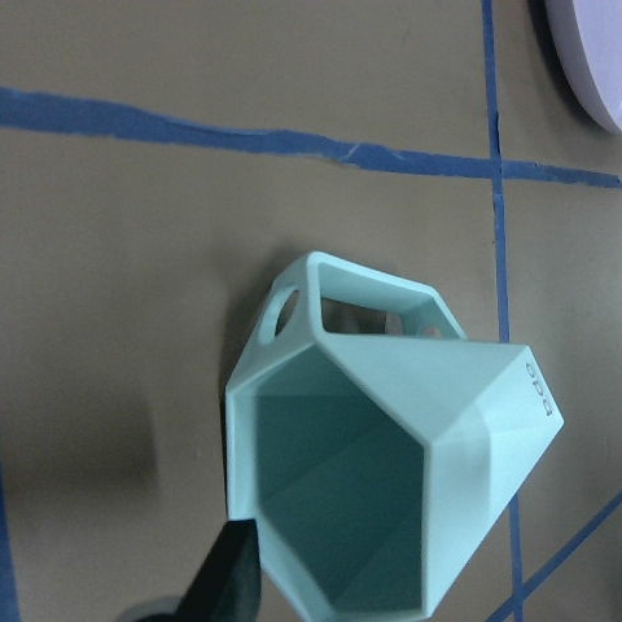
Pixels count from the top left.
Q: how much the gripper must go left-right, up-down and front-back for touching the plate at (614, 44), in centimetres? Round it.
A: Right: 14 cm; up: 22 cm; forward: 29 cm.
